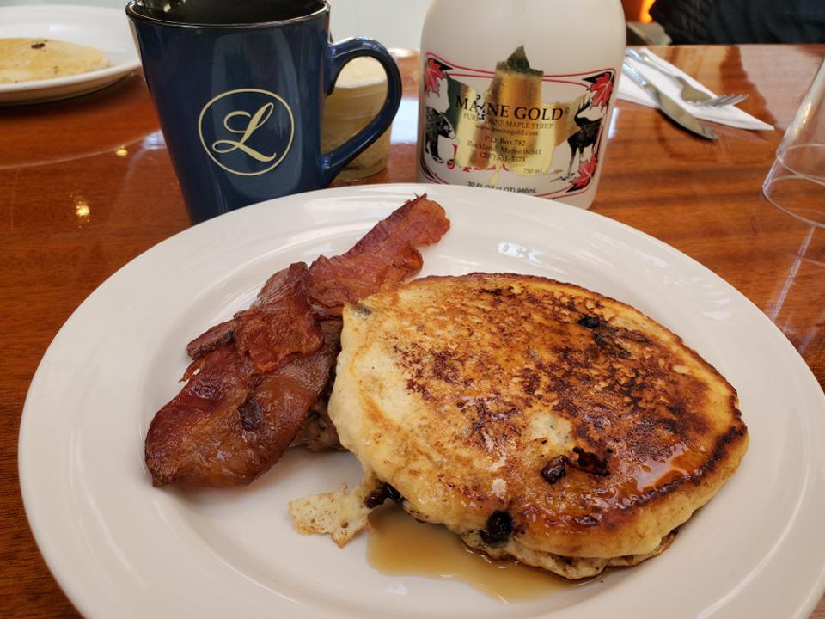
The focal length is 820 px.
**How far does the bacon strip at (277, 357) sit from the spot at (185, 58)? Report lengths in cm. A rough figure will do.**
Roughly 14 centimetres

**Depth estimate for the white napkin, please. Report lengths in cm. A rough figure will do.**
Roughly 61 centimetres

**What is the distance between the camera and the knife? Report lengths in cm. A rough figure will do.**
Roughly 58 centimetres

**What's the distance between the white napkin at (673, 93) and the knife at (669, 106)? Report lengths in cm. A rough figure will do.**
Roughly 4 centimetres

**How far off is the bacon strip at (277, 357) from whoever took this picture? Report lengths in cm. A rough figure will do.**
Roughly 32 centimetres

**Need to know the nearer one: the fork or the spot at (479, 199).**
The spot at (479, 199)

